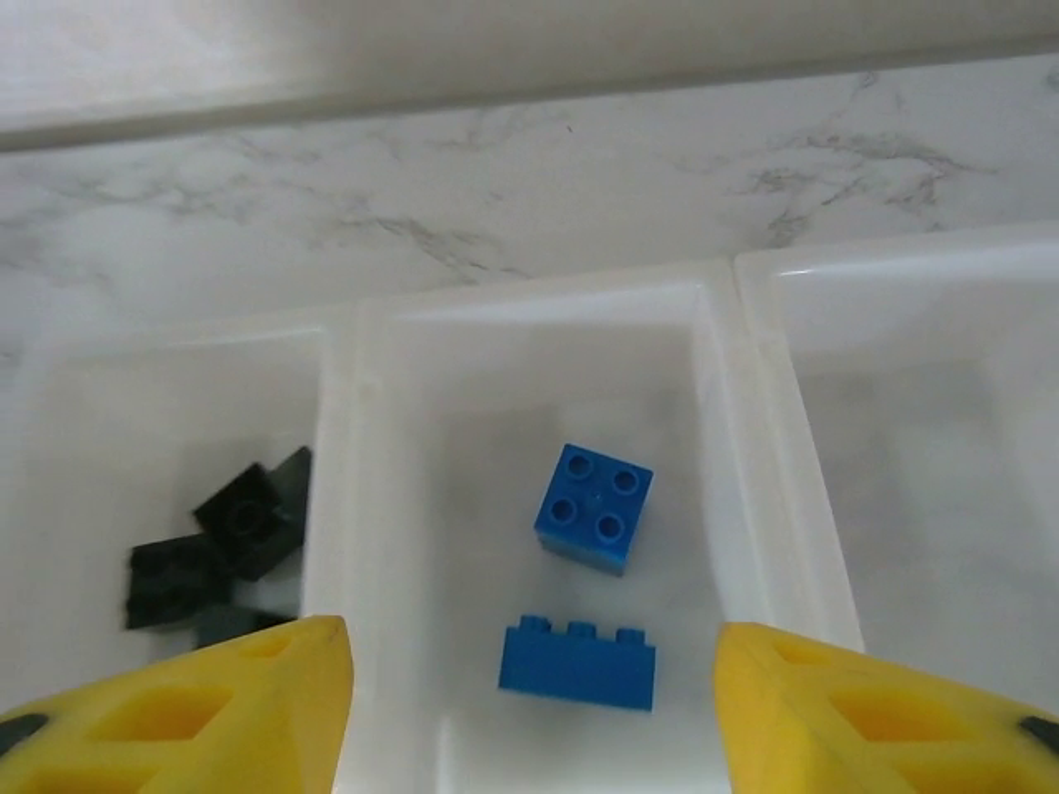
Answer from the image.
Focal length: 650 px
A person stands in front of the camera, facing it. Which of their hands, right or left, is nearer to the marble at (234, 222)?
(a) right
(b) left
a
Sweeping across the picture rightward, which of the marble or the blue lego at (571, 665) gets touched first?
(a) the marble
(b) the blue lego
a
Which direction should the marble be pushed, away from the camera or toward the camera, so it ends up the same distance from the lens as the blue lego at (571, 665)?
(a) toward the camera
(b) away from the camera
a
Under the rule 'ignore the marble unless it is the nearer of it and the blue lego at (571, 665) to the lens', is the marble ignored?
(a) yes
(b) no
a
